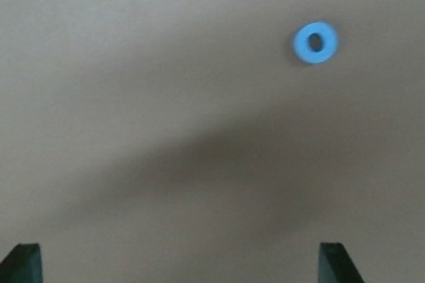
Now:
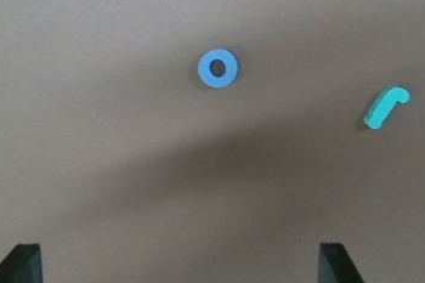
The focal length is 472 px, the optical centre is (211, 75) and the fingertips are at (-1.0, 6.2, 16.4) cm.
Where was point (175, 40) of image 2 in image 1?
[267, 16]
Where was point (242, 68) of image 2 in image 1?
[342, 41]
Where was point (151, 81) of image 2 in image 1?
[241, 61]
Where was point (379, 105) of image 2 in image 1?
out of view
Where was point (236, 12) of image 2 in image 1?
out of view
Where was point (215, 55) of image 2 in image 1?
[313, 28]
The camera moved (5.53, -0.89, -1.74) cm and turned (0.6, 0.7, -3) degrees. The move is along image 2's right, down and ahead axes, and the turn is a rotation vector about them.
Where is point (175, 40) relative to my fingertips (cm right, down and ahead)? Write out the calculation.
Same point in image 1: (267, 16)
Lens distortion: small
Without the rotation = (267, 16) rotated by (-0.6, -0.7, 3) degrees = (264, 24)
Parallax in x = 264 - 175 = 89 px
Pixels from centre = 264 - 211 = 53 px
Depth = (focal length · move right - pixels from centre · move ahead) / parallax = (472 · 5.53 - 53 · (-1.74)) / 89 = (2610.16 - (-92.22)) / 89 = 2702.38 / 89 = 30.4 cm
Right of the camera = (x - centre x) · depth / focal length = (175 - 211) · 30.4 / 472 = -2.3 cm
Down from the camera = (y - centre y) · depth / focal length = (40 - 75) · 30.4 / 472 = -2.3 cm
From the fingertips = (right, down, depth) - fingertips = (-2.3, -2.3, 30.4) - (-1.0, 6.2, 16.4) = (-1.3, -8.5, 14.0) cm
Between the fingers? no
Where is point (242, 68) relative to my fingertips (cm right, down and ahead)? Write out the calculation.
Same point in image 1: (342, 41)
Lens distortion: small
Without the rotation = (342, 41) rotated by (-0.6, -0.7, 3) degrees = (337, 53)
Parallax in x = 337 - 242 = 95 px
Pixels from centre = 337 - 211 = 126 px
Depth = (focal length · move right - pixels from centre · move ahead) / parallax = (472 · 5.53 - 126 · (-1.74)) / 95 = (2610.16 - (-219.24)) / 95 = 2829.4 / 95 = 29.8 cm
Right of the camera = (x - centre x) · depth / focal length = (242 - 211) · 29.8 / 472 = 2.0 cm
Down from the camera = (y - centre y) · depth / focal length = (68 - 75) · 29.8 / 472 = -0.4 cm
From the fingertips = (right, down, depth) - fingertips = (2.0, -0.4, 29.8) - (-1.0, 6.2, 16.4) = (3.0, -6.6, 13.4) cm
Between the fingers? no
